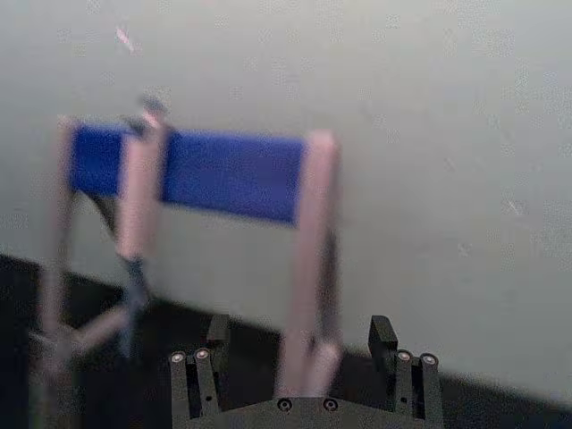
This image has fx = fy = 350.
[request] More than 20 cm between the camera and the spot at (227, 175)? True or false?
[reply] True
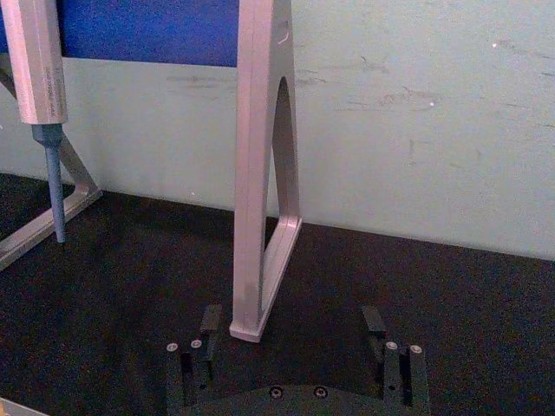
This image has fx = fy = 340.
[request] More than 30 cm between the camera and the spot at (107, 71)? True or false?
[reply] True
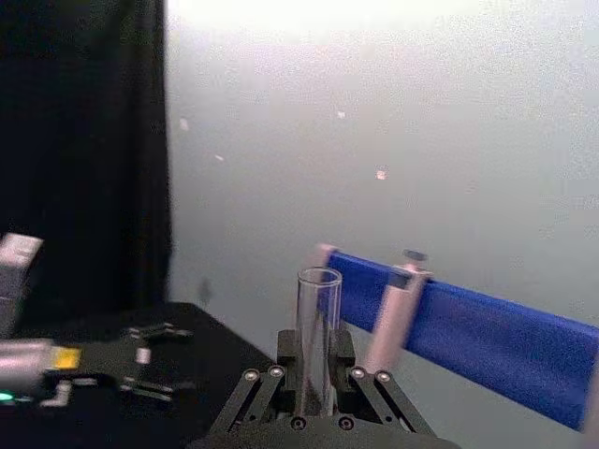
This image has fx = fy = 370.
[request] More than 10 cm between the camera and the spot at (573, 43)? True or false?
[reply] True
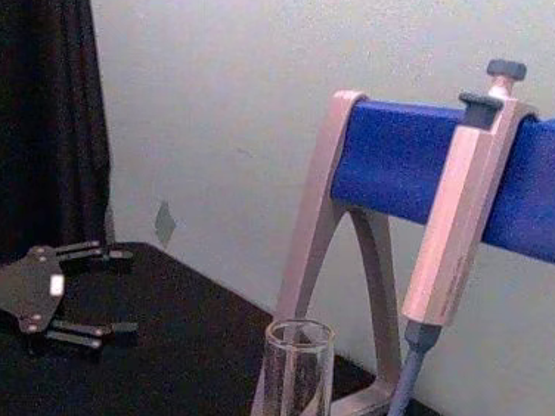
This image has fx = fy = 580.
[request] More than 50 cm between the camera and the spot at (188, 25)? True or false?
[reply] True
